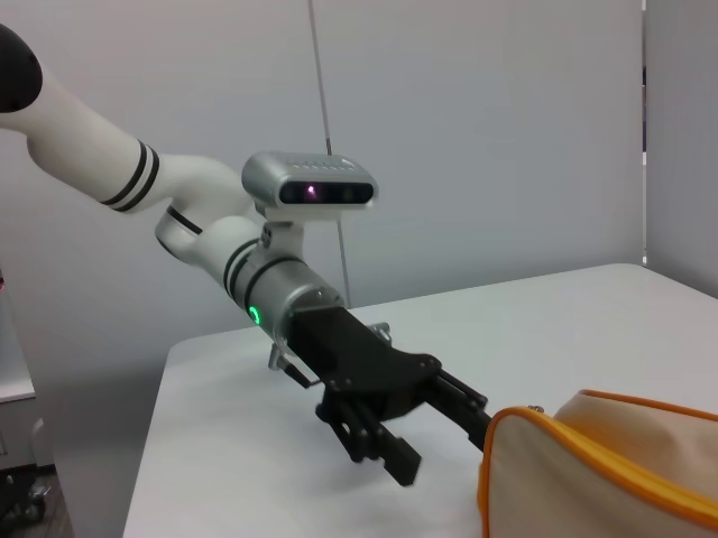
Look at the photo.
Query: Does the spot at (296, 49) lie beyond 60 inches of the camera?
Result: no
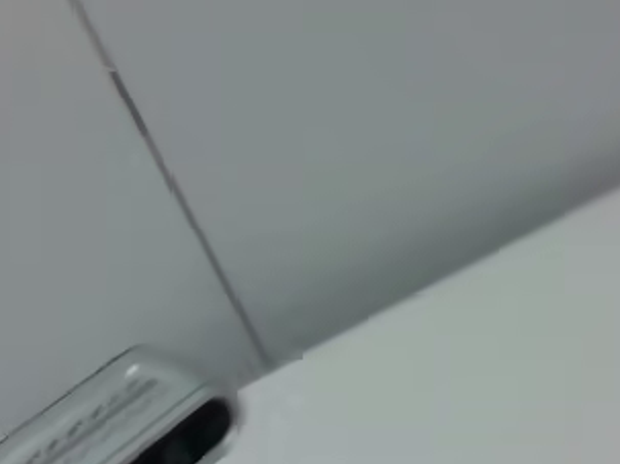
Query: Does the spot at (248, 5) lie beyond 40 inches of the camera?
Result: no
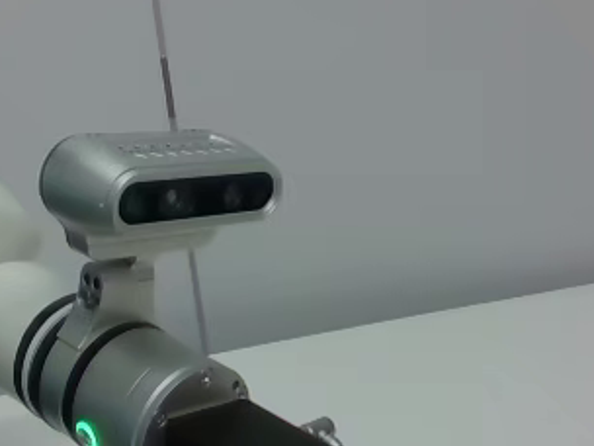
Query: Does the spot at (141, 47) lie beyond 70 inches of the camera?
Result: no
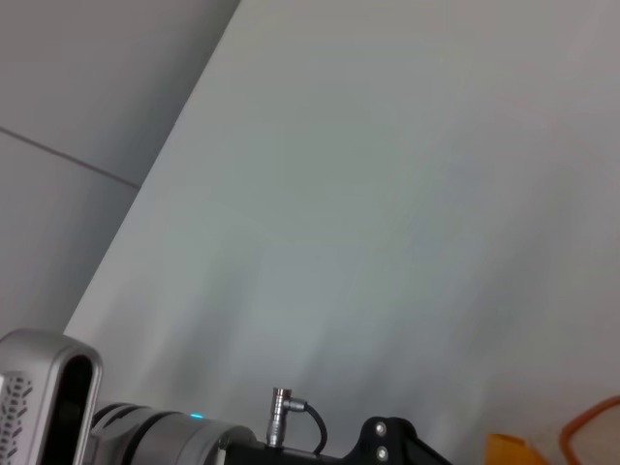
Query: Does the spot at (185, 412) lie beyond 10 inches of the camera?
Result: yes
